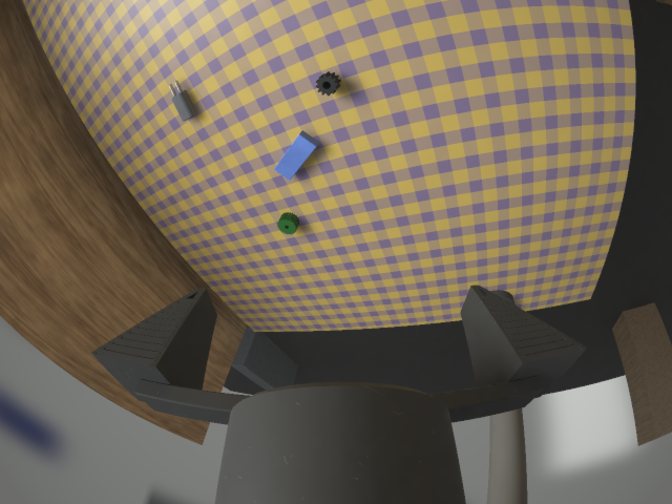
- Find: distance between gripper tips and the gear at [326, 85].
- Estimated at 27.9 cm.
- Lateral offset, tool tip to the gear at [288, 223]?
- From here, 7.5 cm to the left.
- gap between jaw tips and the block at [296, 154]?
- Approximately 29.4 cm.
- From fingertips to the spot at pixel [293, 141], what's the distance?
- I estimate 30.8 cm.
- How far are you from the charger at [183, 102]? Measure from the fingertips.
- The gap is 37.2 cm.
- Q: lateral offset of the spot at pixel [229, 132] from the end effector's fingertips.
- That's 15.1 cm to the left.
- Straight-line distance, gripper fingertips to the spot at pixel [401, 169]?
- Approximately 29.6 cm.
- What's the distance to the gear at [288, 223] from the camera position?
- Close to 44.5 cm.
